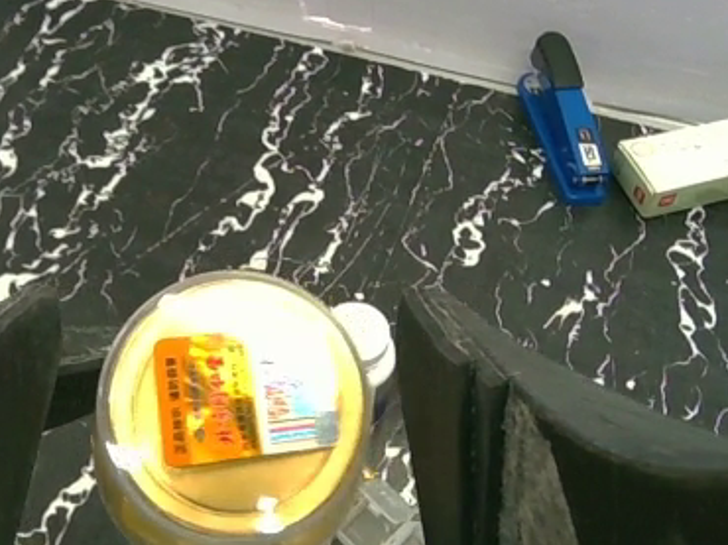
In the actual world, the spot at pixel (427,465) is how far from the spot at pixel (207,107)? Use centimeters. 58.8 centimeters
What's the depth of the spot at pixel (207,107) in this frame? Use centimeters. 67.1 centimeters
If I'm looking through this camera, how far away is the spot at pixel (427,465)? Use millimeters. 131 millimeters
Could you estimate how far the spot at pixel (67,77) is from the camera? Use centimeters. 68.5 centimeters
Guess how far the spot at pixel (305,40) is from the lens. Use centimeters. 73.4 centimeters
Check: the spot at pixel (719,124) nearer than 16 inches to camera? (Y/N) N
